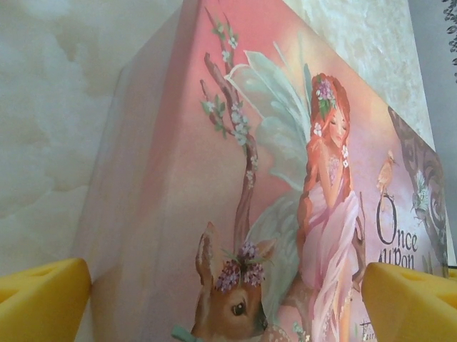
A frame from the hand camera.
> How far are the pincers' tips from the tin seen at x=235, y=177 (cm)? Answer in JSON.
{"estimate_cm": 3.5}
